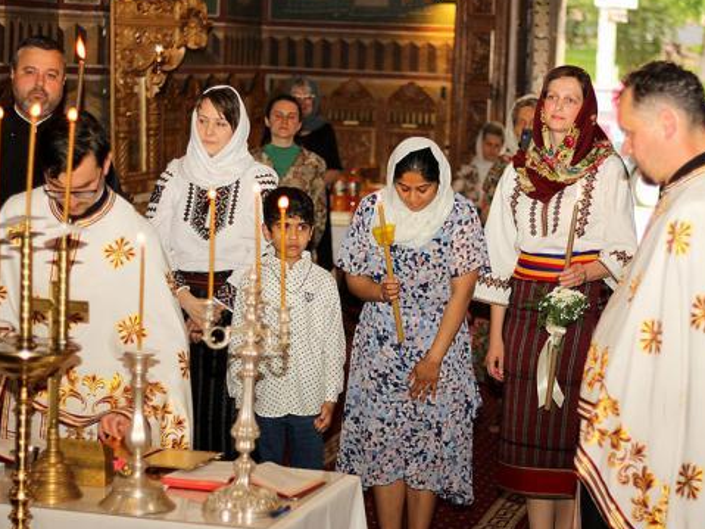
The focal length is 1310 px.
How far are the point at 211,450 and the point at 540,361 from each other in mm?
1321

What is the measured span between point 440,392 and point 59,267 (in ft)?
6.54

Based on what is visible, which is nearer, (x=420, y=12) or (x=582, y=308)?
(x=582, y=308)

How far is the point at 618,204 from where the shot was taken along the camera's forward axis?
441cm

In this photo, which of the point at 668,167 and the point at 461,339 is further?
the point at 461,339

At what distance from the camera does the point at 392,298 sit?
454 cm

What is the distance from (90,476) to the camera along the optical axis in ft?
10.6

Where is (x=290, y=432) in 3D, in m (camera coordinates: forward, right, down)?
(4.74, -0.22, 0.61)

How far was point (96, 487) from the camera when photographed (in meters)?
3.23

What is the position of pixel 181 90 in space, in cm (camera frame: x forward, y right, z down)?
(1071, -138, -141)

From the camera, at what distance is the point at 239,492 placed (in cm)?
299

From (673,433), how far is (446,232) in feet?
5.22

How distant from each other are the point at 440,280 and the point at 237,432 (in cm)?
164

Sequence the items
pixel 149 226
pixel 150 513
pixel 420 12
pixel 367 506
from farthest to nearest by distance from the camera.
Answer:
pixel 420 12, pixel 367 506, pixel 149 226, pixel 150 513

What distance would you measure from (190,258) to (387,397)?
909 millimetres

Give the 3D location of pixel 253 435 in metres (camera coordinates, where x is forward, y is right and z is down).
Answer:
(3.07, -0.23, 0.40)

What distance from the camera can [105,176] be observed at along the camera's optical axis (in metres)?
3.90

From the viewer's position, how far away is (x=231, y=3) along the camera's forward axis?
12.2 m

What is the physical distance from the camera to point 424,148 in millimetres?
4491

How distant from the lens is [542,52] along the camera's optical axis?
536 inches

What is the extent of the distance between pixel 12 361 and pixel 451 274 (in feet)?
6.67

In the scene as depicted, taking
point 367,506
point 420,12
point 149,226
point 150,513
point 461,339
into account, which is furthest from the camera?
point 420,12

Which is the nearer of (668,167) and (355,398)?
(668,167)
